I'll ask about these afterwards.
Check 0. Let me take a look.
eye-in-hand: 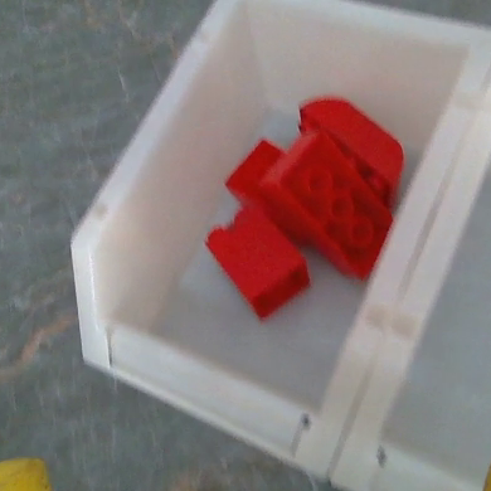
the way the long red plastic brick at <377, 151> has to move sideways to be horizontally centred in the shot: left.
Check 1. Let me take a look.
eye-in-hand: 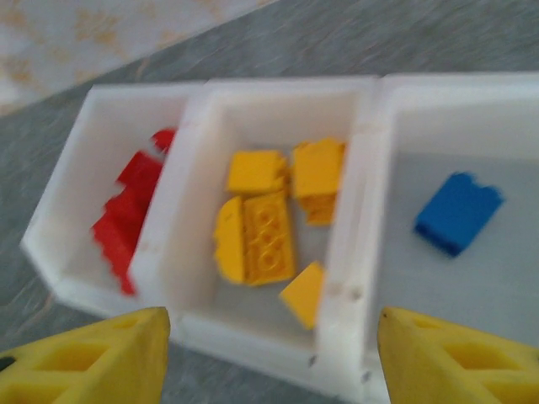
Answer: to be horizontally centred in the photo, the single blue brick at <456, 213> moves left.
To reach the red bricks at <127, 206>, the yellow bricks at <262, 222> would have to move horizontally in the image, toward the left.
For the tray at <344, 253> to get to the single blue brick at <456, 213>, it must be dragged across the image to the right.
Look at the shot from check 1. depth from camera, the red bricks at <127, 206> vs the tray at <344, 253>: farther
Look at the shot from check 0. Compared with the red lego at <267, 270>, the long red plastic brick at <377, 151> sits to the right in the photo.
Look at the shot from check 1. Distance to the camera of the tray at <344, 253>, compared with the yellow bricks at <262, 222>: closer.
